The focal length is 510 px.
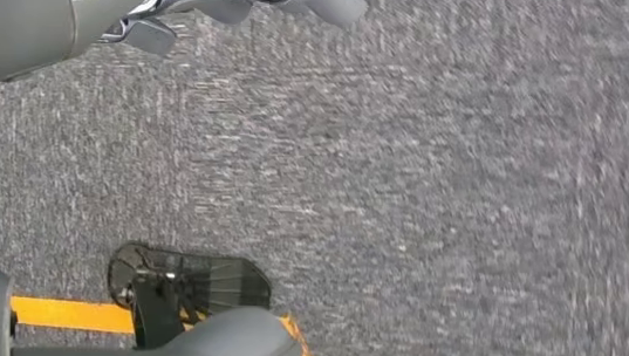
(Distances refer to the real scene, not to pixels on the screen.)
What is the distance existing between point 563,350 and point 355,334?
20.2 cm

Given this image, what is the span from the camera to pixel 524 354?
54.7cm

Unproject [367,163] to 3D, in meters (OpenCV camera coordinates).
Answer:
(0.050, -0.015, 0.513)

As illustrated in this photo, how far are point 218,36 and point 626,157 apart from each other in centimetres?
40.0

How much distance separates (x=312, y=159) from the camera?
20.20 inches

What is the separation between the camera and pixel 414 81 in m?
0.496

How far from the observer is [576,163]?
50.9 centimetres

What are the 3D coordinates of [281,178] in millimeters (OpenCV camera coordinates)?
(-35, 0, 517)

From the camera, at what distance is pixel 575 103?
49.8 centimetres

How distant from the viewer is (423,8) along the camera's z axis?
482 millimetres

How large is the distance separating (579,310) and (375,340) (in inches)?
7.76

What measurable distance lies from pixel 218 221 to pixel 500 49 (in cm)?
32.2

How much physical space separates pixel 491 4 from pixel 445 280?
27.0cm

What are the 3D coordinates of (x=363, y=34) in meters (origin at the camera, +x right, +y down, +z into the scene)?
(0.046, -0.138, 0.488)

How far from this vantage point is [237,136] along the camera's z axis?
0.510 m

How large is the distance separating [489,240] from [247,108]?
0.270m

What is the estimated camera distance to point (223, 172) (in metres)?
0.517

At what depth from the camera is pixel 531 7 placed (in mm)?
481
